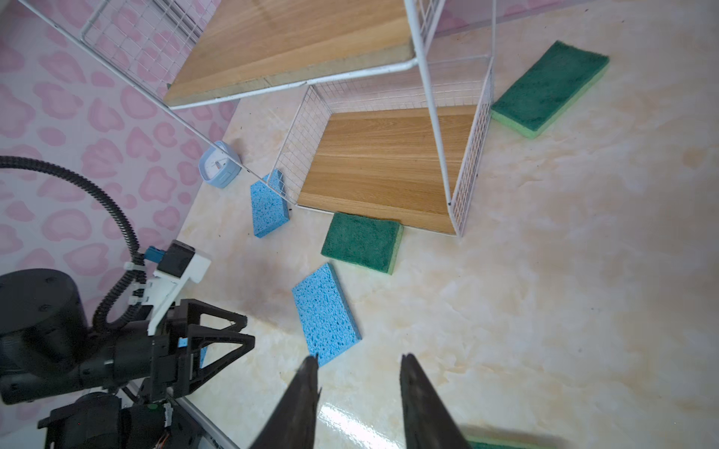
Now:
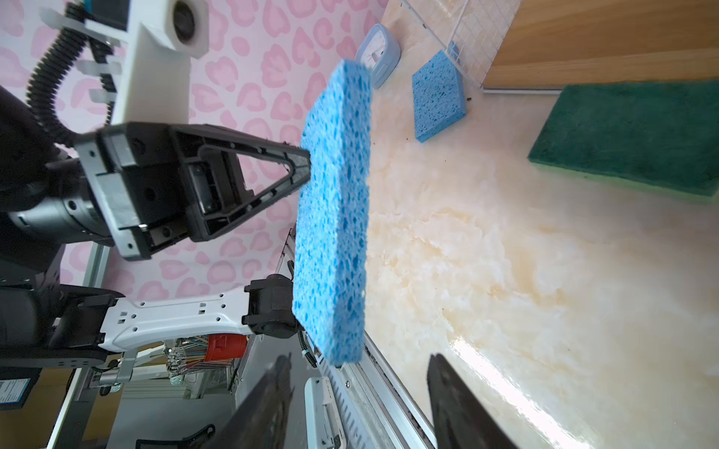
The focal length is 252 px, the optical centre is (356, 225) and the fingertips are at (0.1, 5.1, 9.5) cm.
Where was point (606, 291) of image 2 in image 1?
[362, 330]
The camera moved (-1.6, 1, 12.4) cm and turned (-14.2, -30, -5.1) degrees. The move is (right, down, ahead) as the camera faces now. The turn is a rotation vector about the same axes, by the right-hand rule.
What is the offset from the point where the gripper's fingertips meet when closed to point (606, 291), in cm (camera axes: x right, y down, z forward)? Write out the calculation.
Same point in image 1: (362, 330)
Lens distortion: small
Corrected for the turn = (362, 330) rotated by (14.2, 30, 5.1) degrees = (496, 278)
Disparity in x = 496 - 606 = -110 px
Pixels from centre = 496 - 356 = 140 px
Depth = (focal length * move right - pixels from centre * move ahead) / disparity = (252 * (-1.6) - 140 * 12.4) / (-110) = (-403.2 - 1736) / (-110) = -2139.2 / (-110) = 19.4 cm
Right of the camera ≈ 19.3 cm
Down from the camera ≈ 4.8 cm
From the fingertips = (right, down, depth) - fingertips = (19.3, 4.8, 19.4) - (0.1, 5.1, 9.5) = (19.2, -0.3, 9.9) cm
Between the fingers? no
